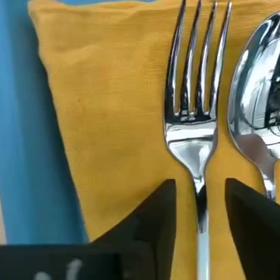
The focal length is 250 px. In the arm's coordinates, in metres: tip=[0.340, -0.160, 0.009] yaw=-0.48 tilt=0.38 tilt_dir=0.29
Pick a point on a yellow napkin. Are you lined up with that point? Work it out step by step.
Yellow napkin: pixel (104, 117)
Going straight down, the gripper lands at: (198, 186)
Error right in the image ≈ -0.039 m
Error up in the image ≈ 0.031 m
Image right, in the arm's axes = (cos(yaw), sin(yaw)) = (cos(-0.48), sin(-0.48)) = (0.887, -0.462)
Image up, in the arm's axes = (-sin(yaw), cos(yaw)) = (0.462, 0.887)
Move = error right * image right + error up * image up = -0.039 * (0.887, -0.462) + 0.031 * (0.462, 0.887) = (-0.020, 0.046) m
New position = tip + move = (0.340, -0.160) + (-0.020, 0.046) = (0.320, -0.114) m
Length of the move = sqrt((-0.020)^2 + 0.046^2) = 0.050 m
Lined up (within 0.02 m)? 0.050 >= 0.02, so no
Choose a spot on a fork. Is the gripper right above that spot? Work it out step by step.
Fork: pixel (191, 132)
Going straight down, the gripper lands at: (198, 186)
Error right in the image ≈ -0.002 m
Error up in the image ≈ 0.024 m
Image right, in the arm's axes = (cos(yaw), sin(yaw)) = (cos(-0.48), sin(-0.48)) = (0.887, -0.462)
Image up, in the arm's axes = (-sin(yaw), cos(yaw)) = (0.462, 0.887)
Move = error right * image right + error up * image up = -0.002 * (0.887, -0.462) + 0.024 * (0.462, 0.887) = (0.009, 0.022) m
New position = tip + move = (0.340, -0.160) + (0.009, 0.022) = (0.349, -0.138) m
Length of the move = sqrt(0.009^2 + 0.022^2) = 0.024 m
Lined up (within 0.02 m)? 0.024 >= 0.02, so no
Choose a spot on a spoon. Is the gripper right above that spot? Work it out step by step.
Spoon: pixel (270, 102)
Going straight down, the gripper lands at: (198, 186)
Error right in the image ≈ 0.037 m
Error up in the image ≈ 0.037 m
Image right, in the arm's axes = (cos(yaw), sin(yaw)) = (cos(-0.48), sin(-0.48)) = (0.887, -0.462)
Image up, in the arm's axes = (-sin(yaw), cos(yaw)) = (0.462, 0.887)
Move = error right * image right + error up * image up = 0.037 * (0.887, -0.462) + 0.037 * (0.462, 0.887) = (0.050, 0.016) m
New position = tip + move = (0.340, -0.160) + (0.050, 0.016) = (0.390, -0.144) m
Length of the move = sqrt(0.050^2 + 0.016^2) = 0.052 m
Lined up (within 0.02 m)? 0.052 >= 0.02, so no
